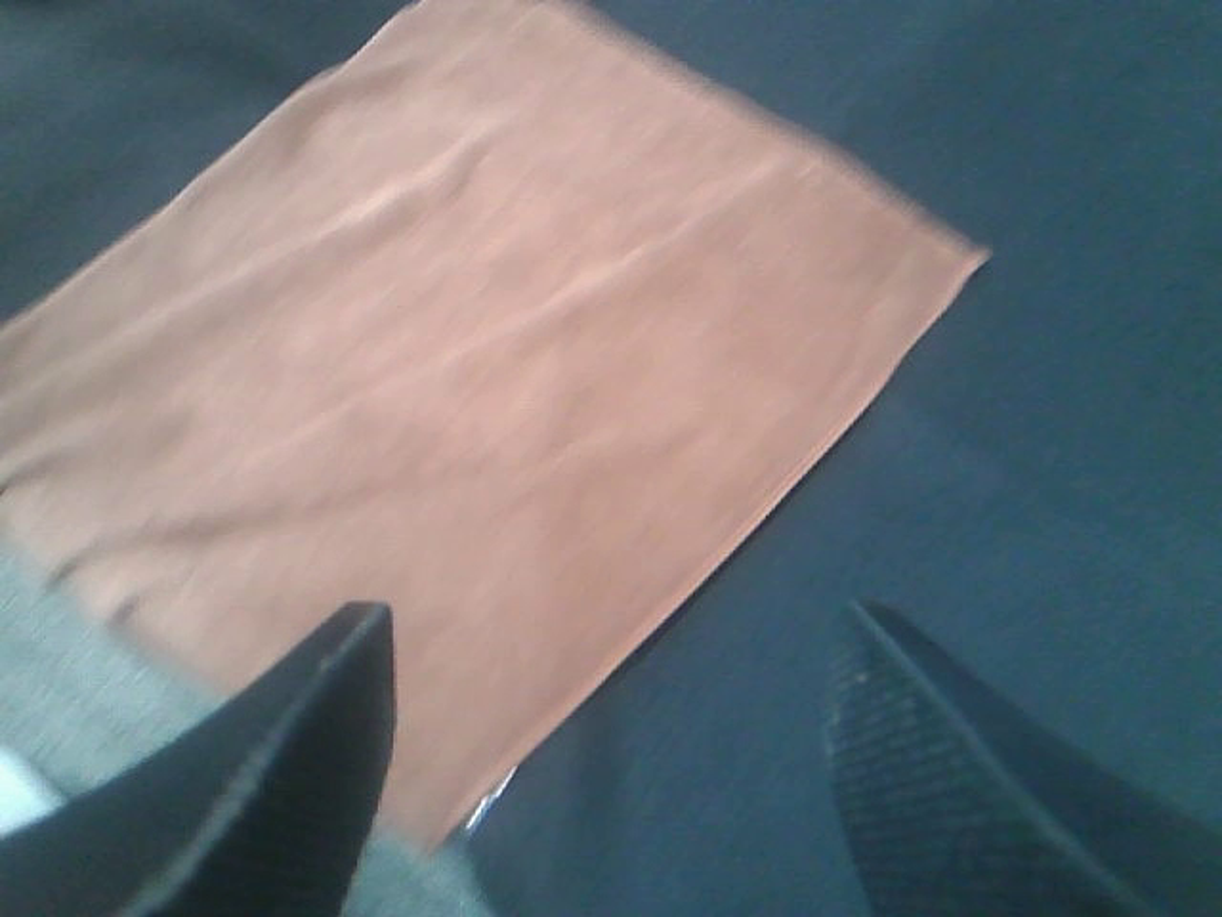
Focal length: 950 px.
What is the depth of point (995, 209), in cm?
42.3
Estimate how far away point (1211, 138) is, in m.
0.44
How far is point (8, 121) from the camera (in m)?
0.42
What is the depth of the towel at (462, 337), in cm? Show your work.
Real size ≈ 32.9 cm
Endpoints: (164, 657), (702, 81)
Size in pixels = sqrt((702 - 164)^2 + (657 - 81)^2) = 788 px
Depth = focal length * real size / size in pixels = 950 * 32.9 / 788 = 39.7 cm
